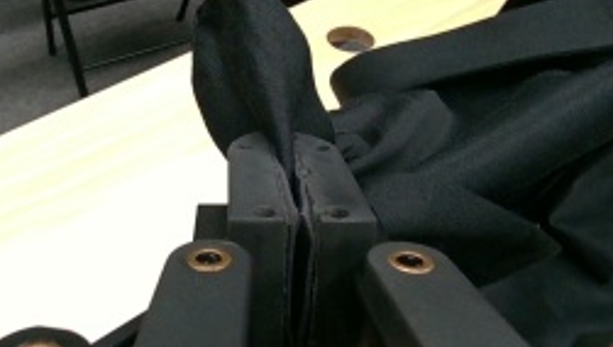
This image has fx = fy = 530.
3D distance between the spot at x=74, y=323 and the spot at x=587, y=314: 12.7 in.
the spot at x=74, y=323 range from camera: 12.4 in.
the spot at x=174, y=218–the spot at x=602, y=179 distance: 12.5 in.
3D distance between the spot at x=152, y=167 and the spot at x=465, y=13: 15.8 in.
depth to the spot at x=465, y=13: 24.2 in.
